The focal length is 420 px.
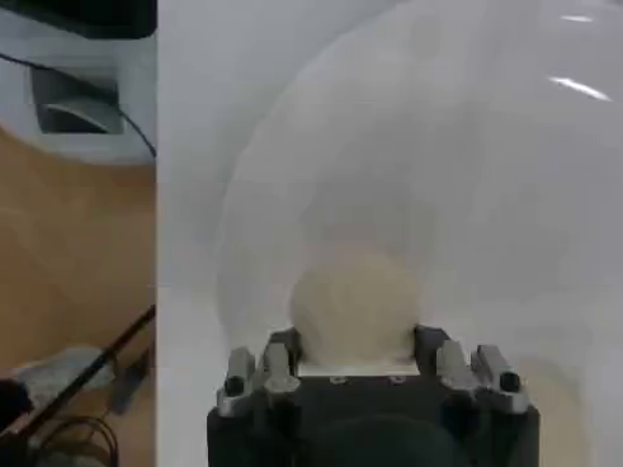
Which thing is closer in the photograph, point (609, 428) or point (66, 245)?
point (609, 428)

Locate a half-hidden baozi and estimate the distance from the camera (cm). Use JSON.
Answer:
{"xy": [354, 309], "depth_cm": 19.2}

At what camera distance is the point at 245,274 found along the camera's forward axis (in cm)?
24.5

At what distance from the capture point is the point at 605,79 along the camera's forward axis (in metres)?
0.211

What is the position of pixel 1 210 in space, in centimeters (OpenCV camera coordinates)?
(-81.2, -6.1, 113.2)

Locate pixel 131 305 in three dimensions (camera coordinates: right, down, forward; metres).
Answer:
(-0.468, 0.187, 1.106)

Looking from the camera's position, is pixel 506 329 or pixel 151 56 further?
pixel 151 56

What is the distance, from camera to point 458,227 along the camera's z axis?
23.8cm

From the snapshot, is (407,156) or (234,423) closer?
(234,423)

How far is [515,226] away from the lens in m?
0.233

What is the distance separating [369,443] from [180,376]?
0.662 feet

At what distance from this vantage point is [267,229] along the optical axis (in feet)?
0.796

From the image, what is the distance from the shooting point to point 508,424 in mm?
114

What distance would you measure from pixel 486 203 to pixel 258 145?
13.4 centimetres

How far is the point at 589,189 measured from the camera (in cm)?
22.4

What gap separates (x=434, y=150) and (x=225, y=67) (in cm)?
13.3

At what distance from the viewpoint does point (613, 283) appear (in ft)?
0.746

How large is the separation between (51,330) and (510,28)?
1.281 m
